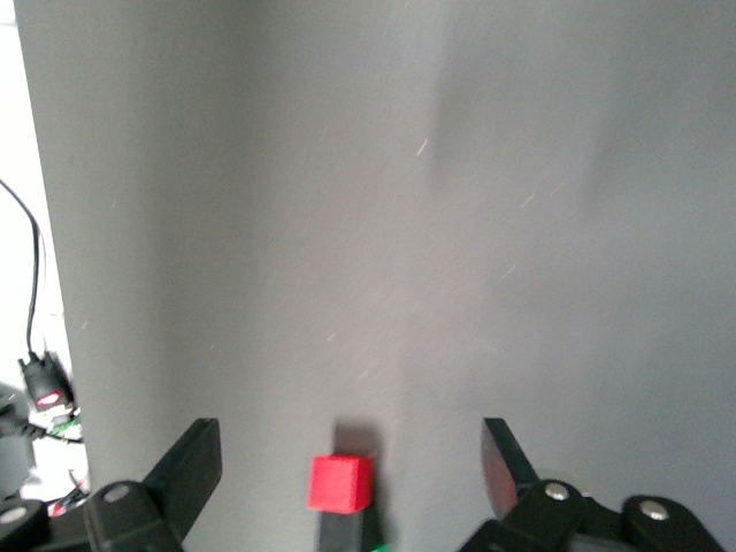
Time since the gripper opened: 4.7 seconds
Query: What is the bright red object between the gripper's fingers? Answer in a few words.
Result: A red cube
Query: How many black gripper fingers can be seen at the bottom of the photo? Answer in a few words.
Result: Two gripper fingers
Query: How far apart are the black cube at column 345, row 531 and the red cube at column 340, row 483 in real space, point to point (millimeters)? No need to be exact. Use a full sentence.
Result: As the crow flies, the black cube at column 345, row 531 to the red cube at column 340, row 483 is 41 mm.
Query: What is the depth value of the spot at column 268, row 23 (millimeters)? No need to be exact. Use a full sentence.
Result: Looking through the camera, the spot at column 268, row 23 is about 278 mm away.
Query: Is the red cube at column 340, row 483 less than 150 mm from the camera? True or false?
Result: false
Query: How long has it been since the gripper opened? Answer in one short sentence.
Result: It has been 4.7 seconds since the gripper opened.
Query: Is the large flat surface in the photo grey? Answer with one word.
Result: Yes
